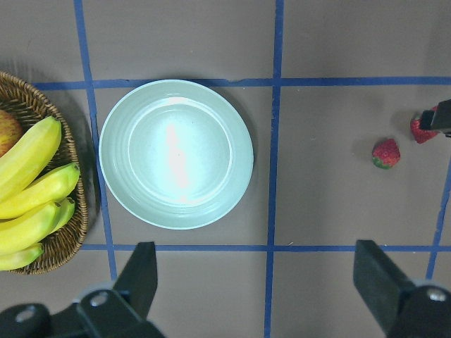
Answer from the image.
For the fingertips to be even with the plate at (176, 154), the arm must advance 28.1 cm.
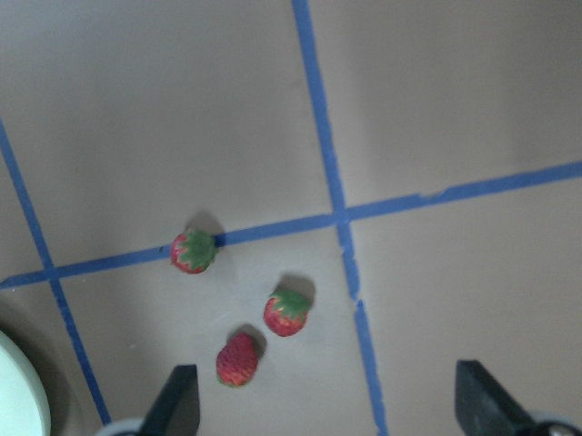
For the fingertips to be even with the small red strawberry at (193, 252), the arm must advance 12.8 cm.
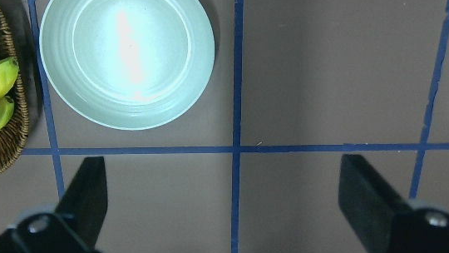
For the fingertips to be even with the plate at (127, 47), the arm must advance 29.9 cm.
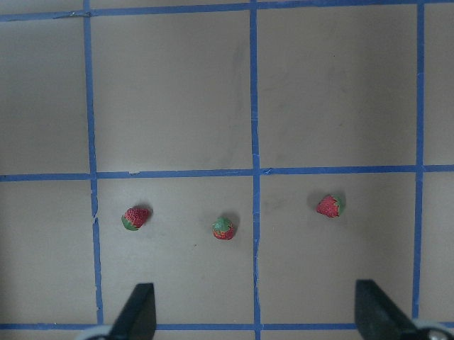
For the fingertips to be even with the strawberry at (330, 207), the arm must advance 29.6 cm.
